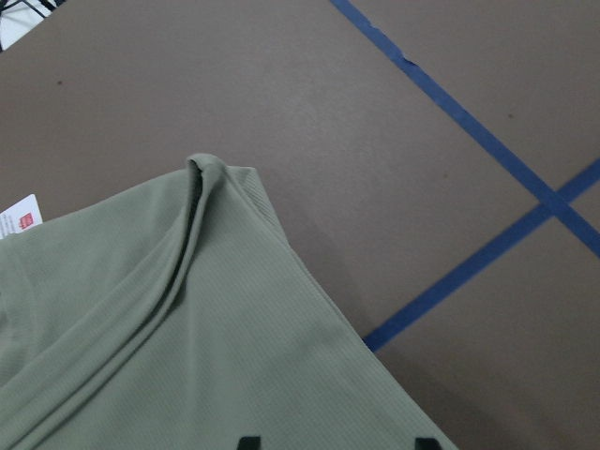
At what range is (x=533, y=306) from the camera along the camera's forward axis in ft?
0.767

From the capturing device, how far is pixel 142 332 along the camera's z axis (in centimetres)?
28.0

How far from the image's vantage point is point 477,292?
9.54 inches

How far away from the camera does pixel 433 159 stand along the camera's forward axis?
271mm

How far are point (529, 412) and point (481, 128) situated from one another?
0.163 metres

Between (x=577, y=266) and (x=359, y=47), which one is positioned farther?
(x=359, y=47)

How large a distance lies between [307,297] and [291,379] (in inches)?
1.79

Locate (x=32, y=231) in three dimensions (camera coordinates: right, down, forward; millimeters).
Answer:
(-201, 6, 323)

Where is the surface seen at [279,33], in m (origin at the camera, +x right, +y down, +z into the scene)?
(-0.016, -0.144, 0.329)

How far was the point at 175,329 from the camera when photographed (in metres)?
0.275

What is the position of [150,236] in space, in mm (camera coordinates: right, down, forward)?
(-104, 9, 300)

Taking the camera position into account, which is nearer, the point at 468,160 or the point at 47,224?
the point at 468,160

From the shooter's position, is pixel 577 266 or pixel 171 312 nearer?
pixel 577 266

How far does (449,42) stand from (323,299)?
0.193 meters

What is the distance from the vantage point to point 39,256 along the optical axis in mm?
316

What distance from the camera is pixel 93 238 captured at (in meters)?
0.312

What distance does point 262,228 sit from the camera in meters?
0.271

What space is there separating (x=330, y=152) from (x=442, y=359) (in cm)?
14.5

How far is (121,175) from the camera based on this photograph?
32.4 centimetres

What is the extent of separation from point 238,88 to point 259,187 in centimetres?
8.6

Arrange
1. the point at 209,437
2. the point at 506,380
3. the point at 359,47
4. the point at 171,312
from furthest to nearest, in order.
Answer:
the point at 359,47
the point at 171,312
the point at 209,437
the point at 506,380

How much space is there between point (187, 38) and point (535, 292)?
309 mm

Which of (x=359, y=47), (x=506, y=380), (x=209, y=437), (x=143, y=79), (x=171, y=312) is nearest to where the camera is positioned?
(x=506, y=380)
